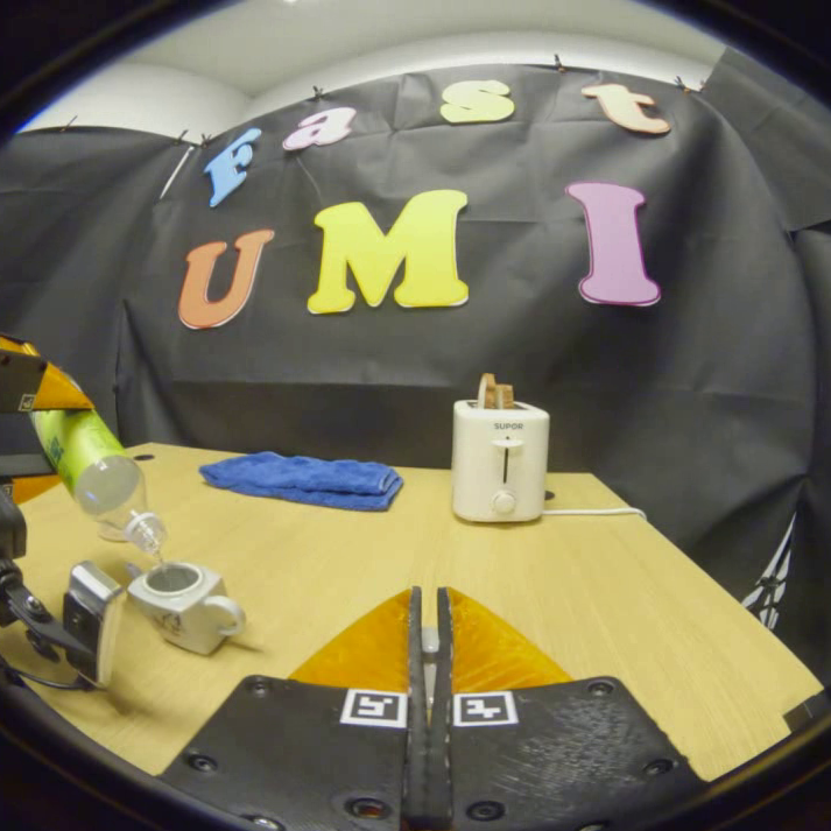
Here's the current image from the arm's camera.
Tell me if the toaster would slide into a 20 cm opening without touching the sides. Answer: yep
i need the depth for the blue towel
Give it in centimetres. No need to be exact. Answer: 55 cm from the camera.
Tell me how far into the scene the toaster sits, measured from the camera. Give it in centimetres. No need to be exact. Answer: 45 cm from the camera.
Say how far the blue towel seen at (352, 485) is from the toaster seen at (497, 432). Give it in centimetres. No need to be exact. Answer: 24 cm
